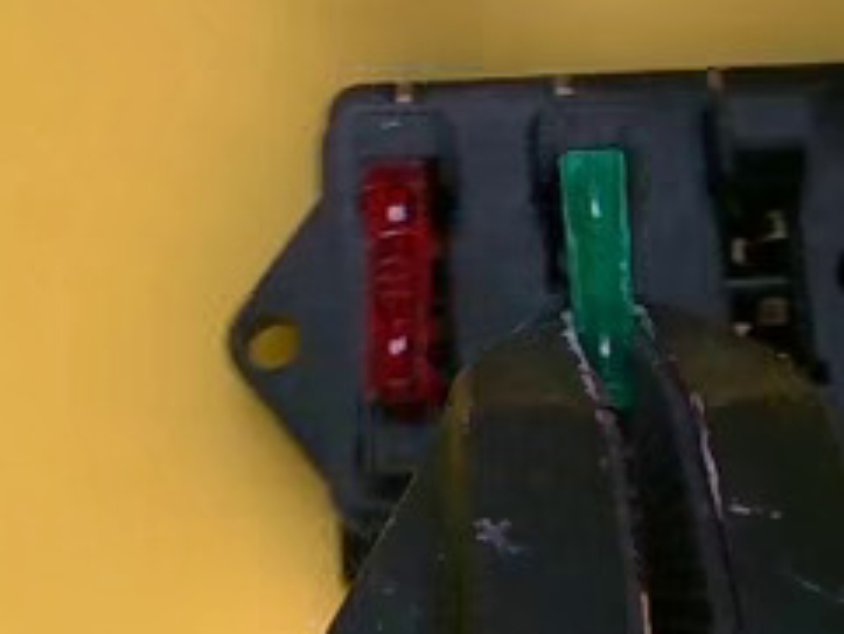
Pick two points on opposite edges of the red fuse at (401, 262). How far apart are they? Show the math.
True size ~ 2.2 cm
Opposite edges: (399, 159), (405, 418)
Apparent size = sqrt((405 - 399)**2 + (418 - 159)**2) = 259 px
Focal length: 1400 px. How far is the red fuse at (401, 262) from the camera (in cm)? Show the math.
Depth = focal length * true size / apparent size = 1400 * 2.2 / 259 = 11.9 cm
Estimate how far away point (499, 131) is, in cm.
12.3
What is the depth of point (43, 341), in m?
0.140
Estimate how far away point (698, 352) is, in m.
0.094
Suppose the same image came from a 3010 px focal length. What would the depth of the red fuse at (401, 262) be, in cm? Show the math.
Depth = focal length * true size / apparent size = 3010 * 2.2 / 259 = 25.6 cm
